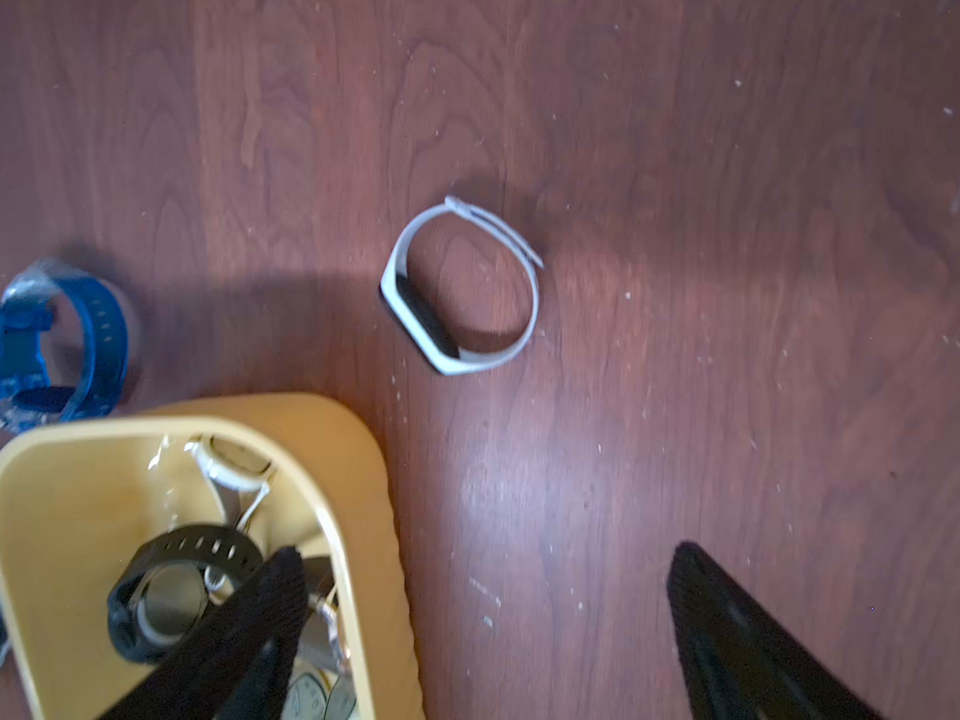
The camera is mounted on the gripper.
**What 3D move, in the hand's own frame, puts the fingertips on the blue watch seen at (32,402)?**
left: 9.0 inches, down: 1.6 inches, forward: 4.5 inches

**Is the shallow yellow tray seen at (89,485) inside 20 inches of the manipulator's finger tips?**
yep

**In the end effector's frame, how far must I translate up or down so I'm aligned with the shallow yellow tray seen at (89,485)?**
down: 2.9 inches

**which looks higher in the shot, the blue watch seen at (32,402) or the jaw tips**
the blue watch seen at (32,402)

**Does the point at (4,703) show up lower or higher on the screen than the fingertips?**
lower

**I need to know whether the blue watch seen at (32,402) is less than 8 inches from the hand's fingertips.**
nope

